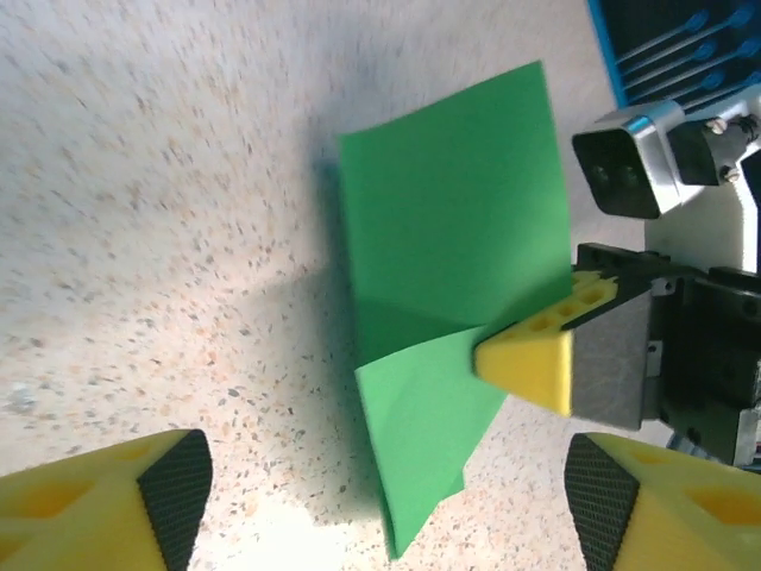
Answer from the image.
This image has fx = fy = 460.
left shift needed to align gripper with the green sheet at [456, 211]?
no

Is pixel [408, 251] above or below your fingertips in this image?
above

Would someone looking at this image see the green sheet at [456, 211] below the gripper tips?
no

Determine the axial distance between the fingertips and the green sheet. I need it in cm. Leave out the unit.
12.2

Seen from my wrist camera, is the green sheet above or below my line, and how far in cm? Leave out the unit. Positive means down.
-1.1

